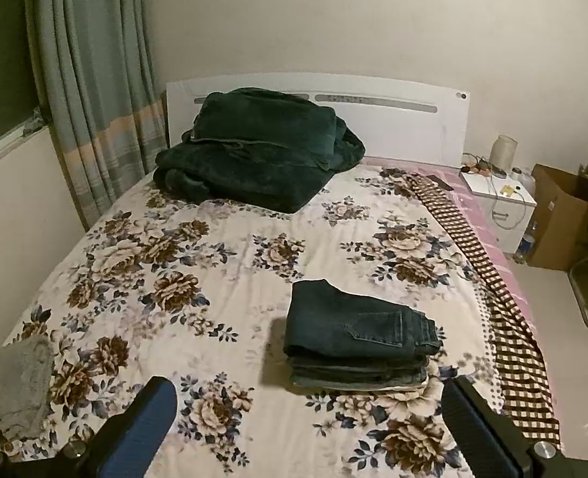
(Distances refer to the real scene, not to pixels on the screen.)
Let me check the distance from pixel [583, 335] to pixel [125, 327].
Around 2.26 m.
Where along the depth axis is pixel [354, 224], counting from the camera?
Around 1.26 m.
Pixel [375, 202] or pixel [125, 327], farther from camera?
Pixel [375, 202].
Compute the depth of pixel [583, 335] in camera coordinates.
Around 1.30 m.
